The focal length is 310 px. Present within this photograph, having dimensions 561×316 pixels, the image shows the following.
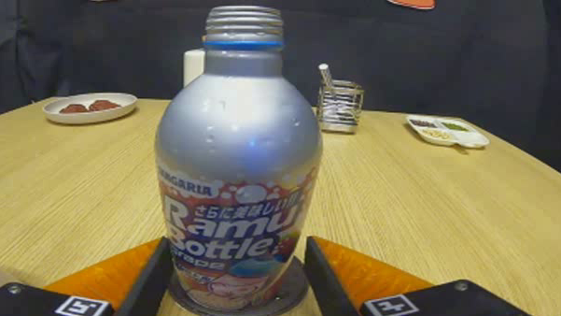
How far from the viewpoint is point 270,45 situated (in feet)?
0.315

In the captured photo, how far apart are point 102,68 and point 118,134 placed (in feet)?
1.402

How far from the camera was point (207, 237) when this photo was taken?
0.107m

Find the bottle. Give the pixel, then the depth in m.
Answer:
(238, 183), 0.096 m

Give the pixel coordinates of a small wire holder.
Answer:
(341, 107)

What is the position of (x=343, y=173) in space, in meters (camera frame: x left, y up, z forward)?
(-0.078, -0.022, 0.369)

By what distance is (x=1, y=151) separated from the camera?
0.326m

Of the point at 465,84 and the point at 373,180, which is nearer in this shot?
the point at 373,180

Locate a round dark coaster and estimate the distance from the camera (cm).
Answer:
(289, 301), 15.8 cm

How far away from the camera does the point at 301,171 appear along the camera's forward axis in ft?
0.345

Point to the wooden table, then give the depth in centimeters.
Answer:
(466, 211), 28.6 centimeters

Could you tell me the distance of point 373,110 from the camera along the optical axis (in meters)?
0.756

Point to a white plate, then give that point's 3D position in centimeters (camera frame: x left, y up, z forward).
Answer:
(91, 108), at (37.1, 10.9, 51.3)

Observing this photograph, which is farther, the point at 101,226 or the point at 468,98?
the point at 468,98

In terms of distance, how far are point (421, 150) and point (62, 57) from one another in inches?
37.37

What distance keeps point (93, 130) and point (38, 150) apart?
0.382 ft

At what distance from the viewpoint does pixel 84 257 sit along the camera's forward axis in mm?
183

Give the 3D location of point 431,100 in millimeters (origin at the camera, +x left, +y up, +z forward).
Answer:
(-411, 165, 736)

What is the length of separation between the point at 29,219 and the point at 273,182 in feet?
0.844

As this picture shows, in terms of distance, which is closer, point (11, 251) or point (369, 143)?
point (11, 251)

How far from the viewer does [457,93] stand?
721 mm

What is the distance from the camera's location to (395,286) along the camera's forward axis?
102mm

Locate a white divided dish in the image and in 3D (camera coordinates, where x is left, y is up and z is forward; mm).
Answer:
(448,132), at (-313, 48, 503)
